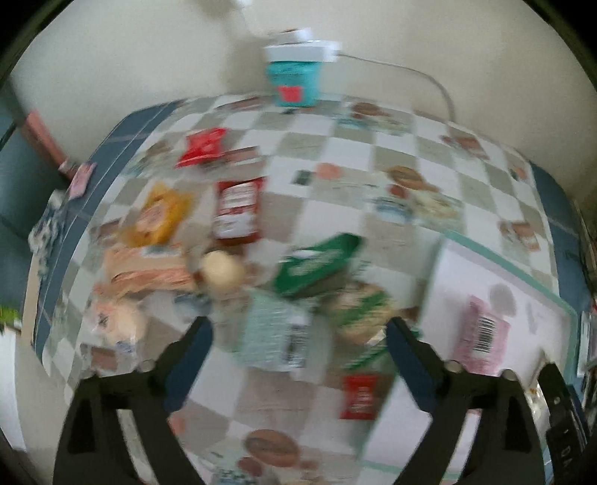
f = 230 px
Taking depth into account, the spot at pixel column 346, row 186 and the spot at pixel column 423, row 180 are 0.11m apart.
Taking depth into account, the spot at pixel column 287, row 72 and the spot at pixel column 330, row 348 are 0.38m apart.
Taking depth into account, the spot at pixel column 346, row 329 and the spot at pixel column 305, row 121 are 0.32m apart.
Measured from the camera, the spot at pixel column 305, row 121 sits behind the spot at pixel column 346, row 186 by 0.06m.
Compared with the spot at pixel column 330, row 348, the spot at pixel column 423, row 180 is farther from the lens by 0.07m.
